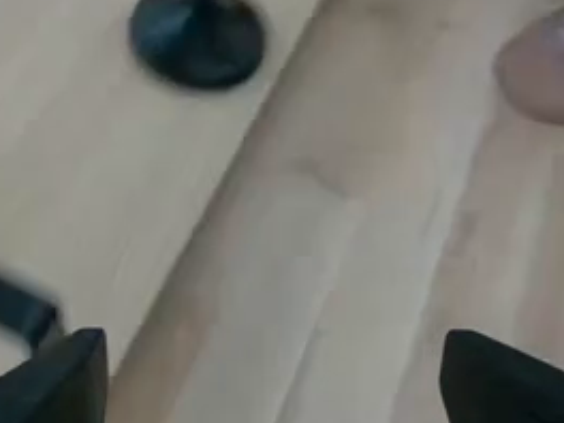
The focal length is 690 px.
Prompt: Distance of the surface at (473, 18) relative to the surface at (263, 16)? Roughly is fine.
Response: approx. 0.17 m

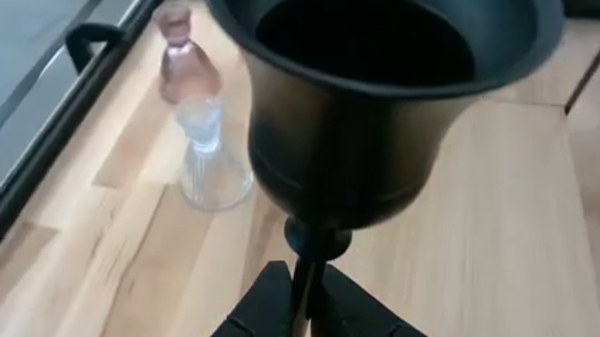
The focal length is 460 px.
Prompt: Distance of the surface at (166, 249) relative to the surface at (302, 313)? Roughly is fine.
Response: approx. 0.32 m

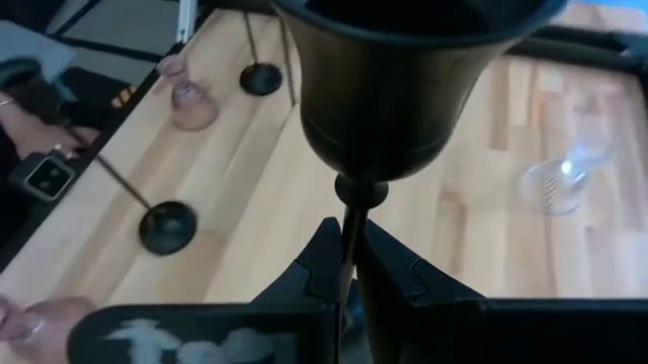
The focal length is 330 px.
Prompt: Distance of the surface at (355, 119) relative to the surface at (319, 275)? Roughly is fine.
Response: approx. 0.03 m

